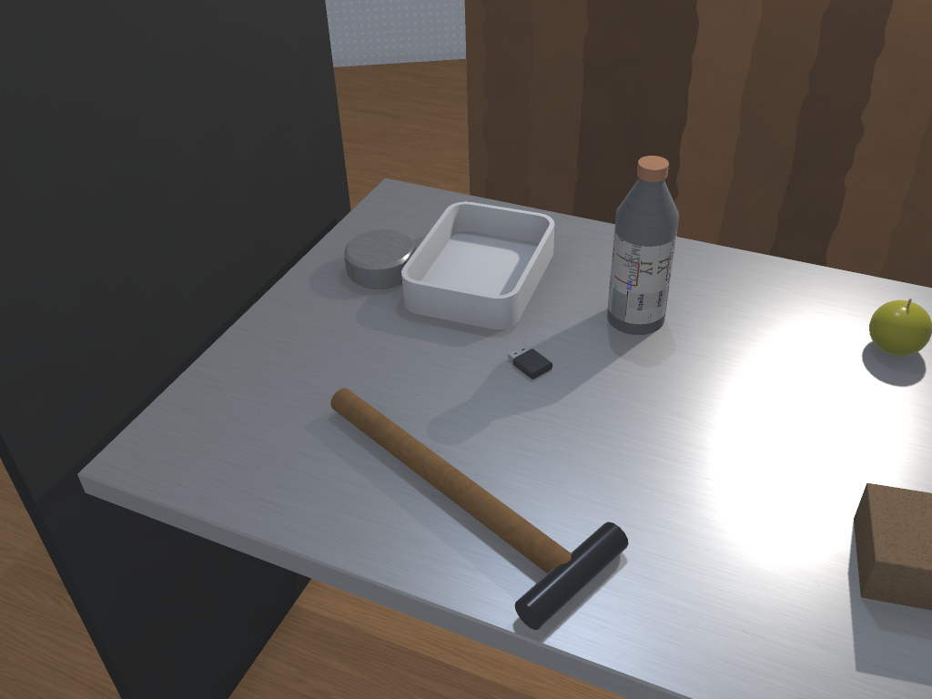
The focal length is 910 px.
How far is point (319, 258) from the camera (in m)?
1.129
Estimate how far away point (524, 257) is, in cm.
111.3
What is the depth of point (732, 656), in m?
0.688
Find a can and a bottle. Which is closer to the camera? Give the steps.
Can: at (378, 258), depth ≈ 106.2 cm
Bottle: at (643, 251), depth ≈ 92.5 cm
Comparison: 92.5 < 106.2
Closer to the camera: bottle
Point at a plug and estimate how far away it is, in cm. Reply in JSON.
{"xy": [530, 361], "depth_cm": 94.8}
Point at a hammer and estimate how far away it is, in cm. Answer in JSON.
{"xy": [495, 516], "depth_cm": 77.0}
